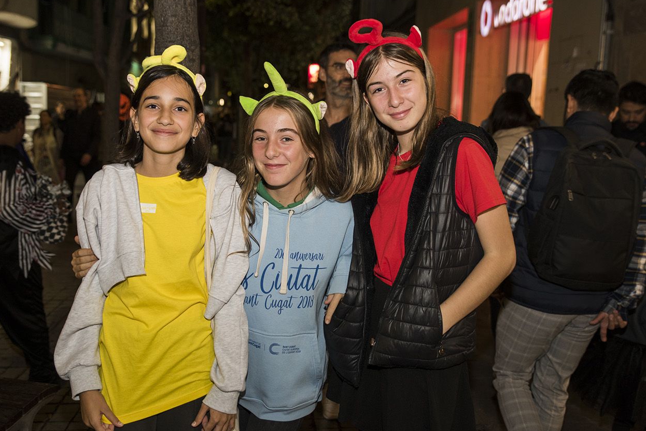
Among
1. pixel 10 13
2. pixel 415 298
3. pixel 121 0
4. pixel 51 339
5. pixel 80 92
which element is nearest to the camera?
pixel 415 298

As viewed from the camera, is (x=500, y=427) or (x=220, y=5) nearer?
(x=500, y=427)

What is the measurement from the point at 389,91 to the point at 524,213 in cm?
142

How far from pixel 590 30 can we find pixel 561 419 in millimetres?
5231

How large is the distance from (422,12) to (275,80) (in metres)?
13.0

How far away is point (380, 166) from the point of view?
8.57ft

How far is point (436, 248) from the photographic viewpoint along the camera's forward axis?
2270mm

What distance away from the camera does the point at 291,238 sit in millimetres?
2477

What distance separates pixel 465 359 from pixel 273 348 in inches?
28.0

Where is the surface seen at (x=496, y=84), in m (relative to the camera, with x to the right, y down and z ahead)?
(2.96, -2.25, 11.46)

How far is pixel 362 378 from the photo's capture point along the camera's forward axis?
2.57 m

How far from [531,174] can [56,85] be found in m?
19.0

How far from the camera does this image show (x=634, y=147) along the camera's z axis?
3485 mm

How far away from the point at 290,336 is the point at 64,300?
17.7 ft

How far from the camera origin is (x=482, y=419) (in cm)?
463

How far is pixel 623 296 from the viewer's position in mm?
3406

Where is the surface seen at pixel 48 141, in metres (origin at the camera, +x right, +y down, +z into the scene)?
(-4.86, -1.32, 11.43)

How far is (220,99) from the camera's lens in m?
59.7

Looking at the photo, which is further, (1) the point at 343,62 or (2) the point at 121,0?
(2) the point at 121,0

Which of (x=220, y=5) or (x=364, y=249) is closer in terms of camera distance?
(x=364, y=249)

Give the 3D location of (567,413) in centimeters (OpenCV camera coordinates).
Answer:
(175, 142, 480)

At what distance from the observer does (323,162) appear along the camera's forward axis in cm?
260

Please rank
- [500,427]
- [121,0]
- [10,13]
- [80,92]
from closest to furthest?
1. [500,427]
2. [121,0]
3. [80,92]
4. [10,13]
